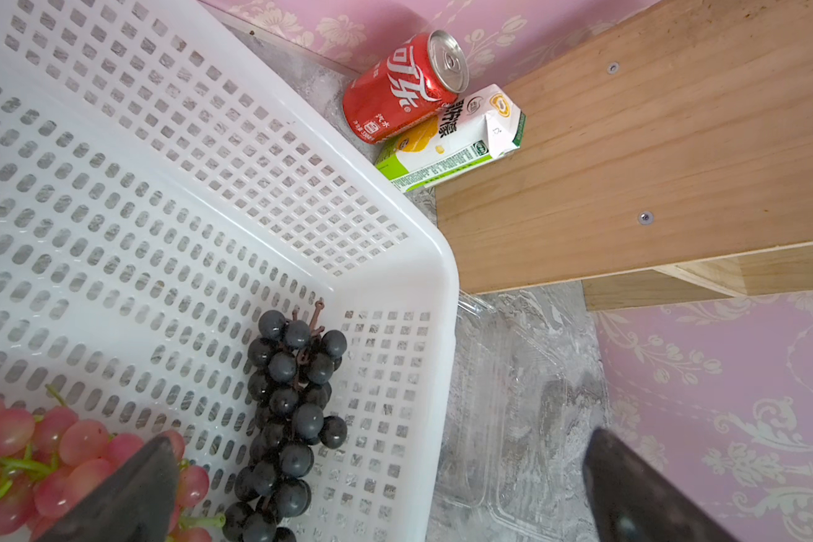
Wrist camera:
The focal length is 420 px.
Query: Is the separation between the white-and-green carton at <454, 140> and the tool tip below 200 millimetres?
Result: No.
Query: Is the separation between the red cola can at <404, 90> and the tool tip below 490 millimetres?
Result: Yes.
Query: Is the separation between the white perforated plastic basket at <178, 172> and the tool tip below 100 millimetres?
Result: No.
